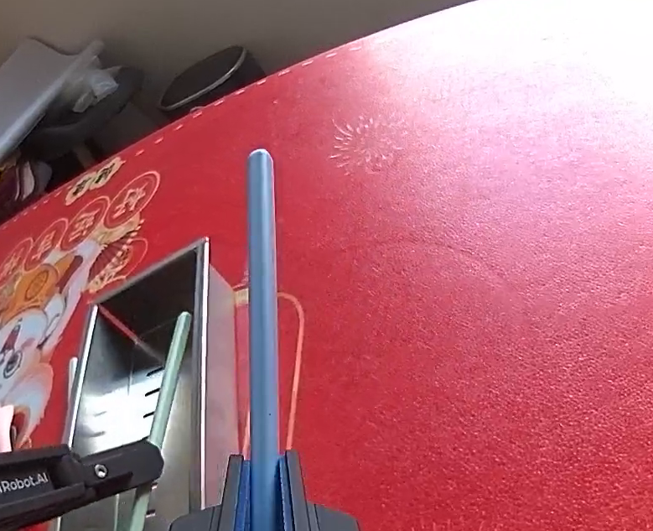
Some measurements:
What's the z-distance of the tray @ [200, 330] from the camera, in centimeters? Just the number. 24.3
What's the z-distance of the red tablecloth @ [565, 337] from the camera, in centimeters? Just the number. 20.4
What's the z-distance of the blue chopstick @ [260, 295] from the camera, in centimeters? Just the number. 13.0
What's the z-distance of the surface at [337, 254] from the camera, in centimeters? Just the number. 30.1
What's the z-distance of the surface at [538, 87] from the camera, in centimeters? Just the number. 32.7
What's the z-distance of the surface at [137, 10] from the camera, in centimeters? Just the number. 113.3
